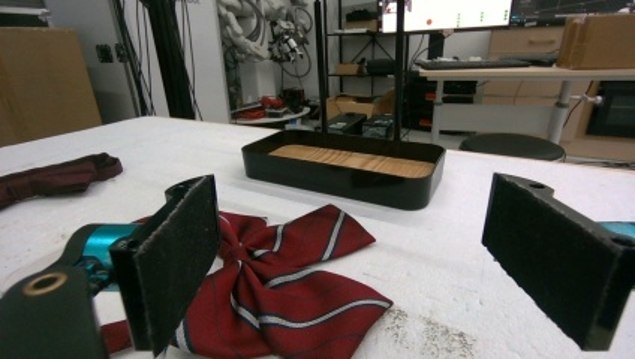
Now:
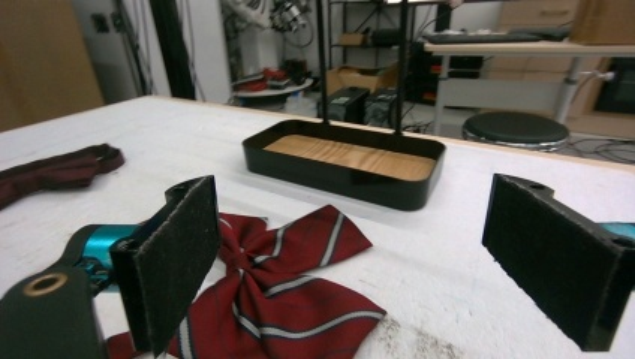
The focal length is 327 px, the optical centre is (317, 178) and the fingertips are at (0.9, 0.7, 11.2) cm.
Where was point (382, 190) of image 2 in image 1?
[383, 192]
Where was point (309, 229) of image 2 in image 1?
[310, 226]
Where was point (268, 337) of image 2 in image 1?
[268, 325]
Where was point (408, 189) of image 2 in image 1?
[409, 190]
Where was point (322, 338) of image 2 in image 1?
[326, 326]
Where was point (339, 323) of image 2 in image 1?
[343, 311]
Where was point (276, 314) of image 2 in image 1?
[276, 304]
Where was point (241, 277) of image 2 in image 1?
[240, 268]
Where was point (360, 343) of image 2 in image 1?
[366, 331]
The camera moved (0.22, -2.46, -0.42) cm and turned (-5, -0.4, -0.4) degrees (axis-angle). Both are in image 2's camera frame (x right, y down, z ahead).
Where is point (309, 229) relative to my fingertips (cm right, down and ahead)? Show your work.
Same point in image 1: (310, 226)
Lens distortion: small
Without the rotation = (310, 226) rotated by (5, 0.4, 0.4) degrees = (312, 197)
Parallax in y = 197 − 229 = -32 px
Pixels from centre = 197 − 178 = 19 px
Depth = (focal length × move down − pixels from centre × move ahead) / parallax = (327 × (-2.46) − 19 × (-0.42)) / (-32) = (-804.42 − (-7.98)) / (-32) = -796.44 / (-32) = 24.9 cm
Right of the camera = (x − centre x) × depth / focal length = (309 − 317) × 24.9 / 327 = -0.6 cm
Down from the camera = (y − centre y) × depth / focal length = (229 − 178) × 24.9 / 327 = 3.9 cm
From the fingertips = (right, down, depth) − fingertips = (-0.6, 3.9, 24.9) − (0.9, 0.7, 11.2) = (-1.5, 3.2, 13.7) cm
Between the fingers? no
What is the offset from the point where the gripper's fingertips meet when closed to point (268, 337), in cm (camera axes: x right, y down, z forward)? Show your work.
Same point in image 1: (268, 325)
Lens distortion: small
Without the rotation = (268, 325) rotated by (5, 0.4, 0.4) degrees = (271, 291)
Parallax in y = 291 − 337 = -46 px
Pixels from centre = 291 − 178 = 113 px
Depth = (focal length × move down − pixels from centre × move ahead) / parallax = (327 × (-2.46) − 113 × (-0.42)) / (-46) = (-804.42 − (-47.46)) / (-46) = -756.96 / (-46) = 16.5 cm
Right of the camera = (x − centre x) × depth / focal length = (268 − 317) × 16.5 / 327 = -2.5 cm
Down from the camera = (y − centre y) × depth / focal length = (337 − 178) × 16.5 / 327 = 8.0 cm
From the fingertips = (right, down, depth) − fingertips = (-2.5, 8.0, 16.5) − (0.9, 0.7, 11.2) = (-3.4, 7.3, 5.3) cm
Between the fingers? no
